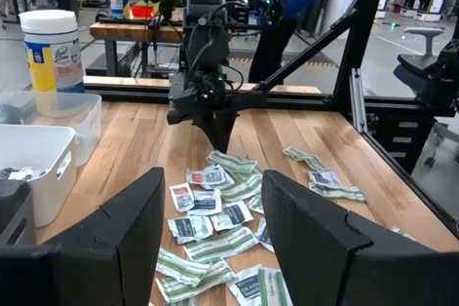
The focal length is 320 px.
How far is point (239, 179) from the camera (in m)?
0.51
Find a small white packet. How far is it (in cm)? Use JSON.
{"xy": [207, 199], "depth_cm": 46.3}
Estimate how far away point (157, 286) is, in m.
0.33
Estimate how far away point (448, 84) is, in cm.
74.6
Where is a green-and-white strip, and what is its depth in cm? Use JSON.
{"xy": [220, 247], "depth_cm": 38.7}
